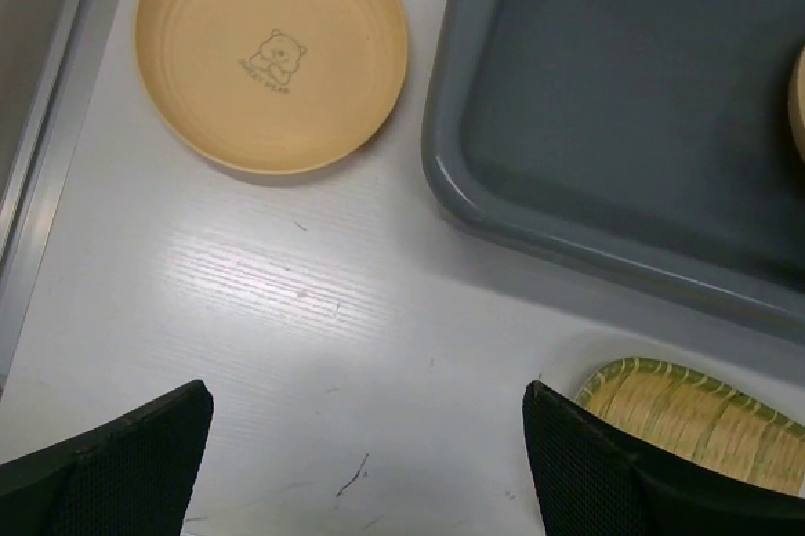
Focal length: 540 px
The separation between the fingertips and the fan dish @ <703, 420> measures 38.6 cm.
